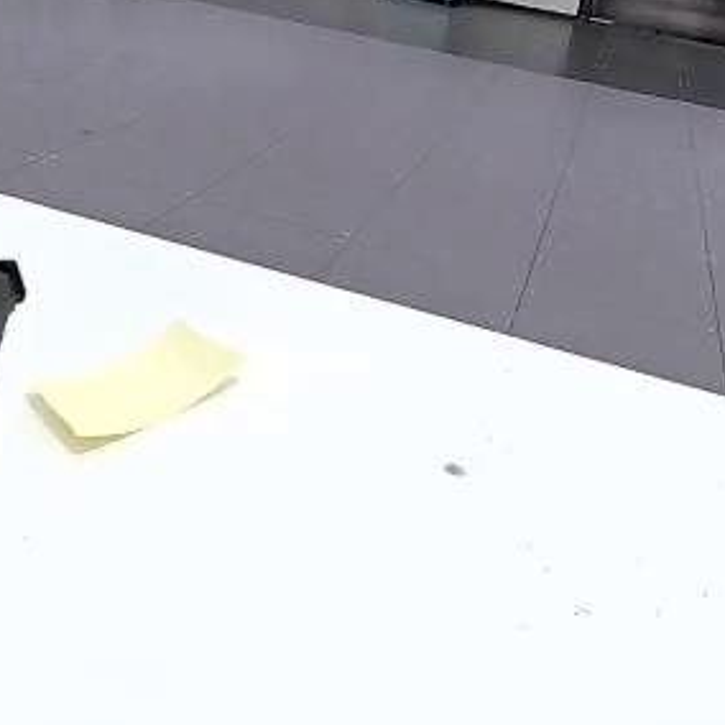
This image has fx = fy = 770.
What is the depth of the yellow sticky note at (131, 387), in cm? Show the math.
Actual size ≈ 9.0 cm
Endpoints: (60, 418), (227, 347)
Size in the image = √((227 − 60)² + (418 − 347)²) = 181 px
Distance from the camera = focal length × actual size ÷ size in the image = 770 × 9.0 ÷ 181 = 38.3 cm
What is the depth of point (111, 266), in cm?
49.8
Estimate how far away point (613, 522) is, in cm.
35.9
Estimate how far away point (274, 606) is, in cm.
29.4
